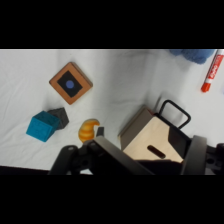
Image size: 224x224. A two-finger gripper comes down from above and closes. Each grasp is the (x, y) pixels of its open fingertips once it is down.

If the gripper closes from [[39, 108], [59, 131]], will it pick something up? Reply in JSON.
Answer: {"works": true}

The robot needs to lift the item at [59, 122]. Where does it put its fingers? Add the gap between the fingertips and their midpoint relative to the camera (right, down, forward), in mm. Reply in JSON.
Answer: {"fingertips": [[33, 112], [57, 135]], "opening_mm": 90, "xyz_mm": [-188, 31, 342]}

